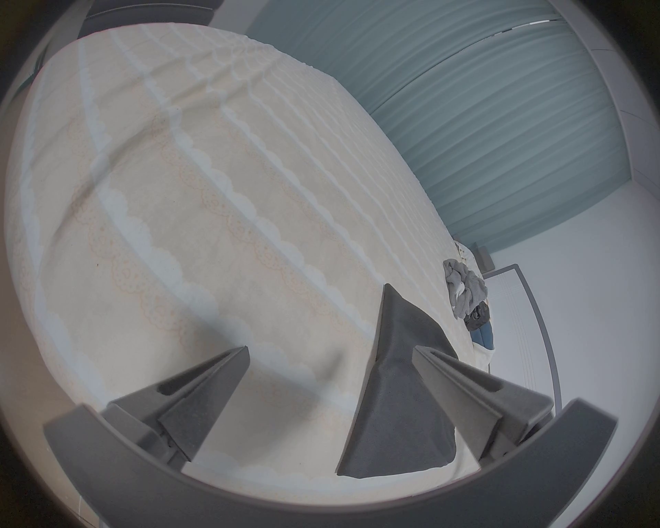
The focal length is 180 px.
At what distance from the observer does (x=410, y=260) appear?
1.121ft

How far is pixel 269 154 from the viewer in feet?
0.59

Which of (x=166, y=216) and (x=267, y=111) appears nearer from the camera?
(x=166, y=216)

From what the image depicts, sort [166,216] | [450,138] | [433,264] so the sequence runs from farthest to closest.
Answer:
[450,138], [433,264], [166,216]

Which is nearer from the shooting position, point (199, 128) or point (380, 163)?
point (199, 128)

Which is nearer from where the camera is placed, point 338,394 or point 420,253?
point 338,394

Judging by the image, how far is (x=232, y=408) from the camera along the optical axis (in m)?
0.08

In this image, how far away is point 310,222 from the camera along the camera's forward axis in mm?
184

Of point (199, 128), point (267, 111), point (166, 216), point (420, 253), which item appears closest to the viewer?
point (166, 216)

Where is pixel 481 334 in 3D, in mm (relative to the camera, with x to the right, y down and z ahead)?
(661, 305, 591)

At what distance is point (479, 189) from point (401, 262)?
1570 millimetres

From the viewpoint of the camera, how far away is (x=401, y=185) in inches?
22.15

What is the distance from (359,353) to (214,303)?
136mm

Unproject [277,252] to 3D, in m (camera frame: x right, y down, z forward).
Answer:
(-0.042, -0.010, 0.145)

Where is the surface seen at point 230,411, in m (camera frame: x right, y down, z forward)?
(-0.056, 0.084, 0.076)

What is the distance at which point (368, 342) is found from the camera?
0.582 ft

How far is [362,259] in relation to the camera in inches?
8.81

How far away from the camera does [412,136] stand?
45.20 inches

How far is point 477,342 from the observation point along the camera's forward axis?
59.3 cm

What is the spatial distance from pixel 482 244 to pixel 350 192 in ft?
6.28

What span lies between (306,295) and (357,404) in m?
0.11

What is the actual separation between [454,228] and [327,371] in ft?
6.08

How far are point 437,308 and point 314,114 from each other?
0.51 metres
